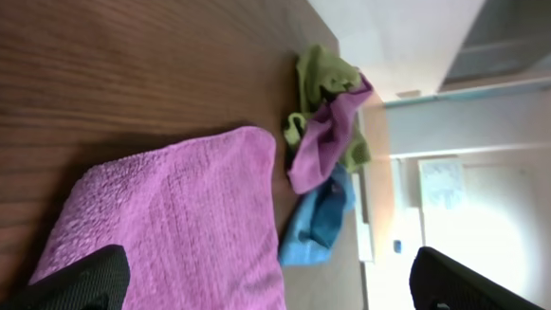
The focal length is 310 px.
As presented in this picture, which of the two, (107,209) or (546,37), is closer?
(107,209)

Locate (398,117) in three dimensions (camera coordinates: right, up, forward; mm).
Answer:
(1250, 385, 3154)

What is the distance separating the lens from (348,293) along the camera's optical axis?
2.488 ft

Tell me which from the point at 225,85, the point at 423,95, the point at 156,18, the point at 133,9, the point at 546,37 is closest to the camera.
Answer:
the point at 133,9

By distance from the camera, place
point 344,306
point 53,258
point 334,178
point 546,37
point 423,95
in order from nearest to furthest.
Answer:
point 53,258, point 334,178, point 344,306, point 546,37, point 423,95

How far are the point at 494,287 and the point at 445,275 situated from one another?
1.2cm

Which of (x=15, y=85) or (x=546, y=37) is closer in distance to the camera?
(x=15, y=85)

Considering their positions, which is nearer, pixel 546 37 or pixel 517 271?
pixel 546 37

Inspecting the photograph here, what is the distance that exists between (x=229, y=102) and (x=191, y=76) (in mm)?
61

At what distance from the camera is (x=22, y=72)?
139 mm

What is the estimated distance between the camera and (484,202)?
3.168 m

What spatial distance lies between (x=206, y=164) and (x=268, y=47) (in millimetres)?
227

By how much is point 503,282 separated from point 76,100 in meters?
4.037

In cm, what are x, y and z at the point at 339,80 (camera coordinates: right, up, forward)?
(10.7, 12.7, 52.3)

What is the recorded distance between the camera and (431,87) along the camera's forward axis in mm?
1848

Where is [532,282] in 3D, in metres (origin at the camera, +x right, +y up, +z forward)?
(2.502, -1.248, 3.053)

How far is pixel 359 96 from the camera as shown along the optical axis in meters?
0.564

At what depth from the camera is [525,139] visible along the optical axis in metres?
2.754

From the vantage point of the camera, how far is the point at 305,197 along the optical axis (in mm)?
482

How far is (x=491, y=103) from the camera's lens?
9.294 feet

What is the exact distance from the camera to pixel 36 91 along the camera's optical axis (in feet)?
0.475

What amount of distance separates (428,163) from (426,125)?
0.488 metres

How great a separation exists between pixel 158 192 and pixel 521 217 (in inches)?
150.28
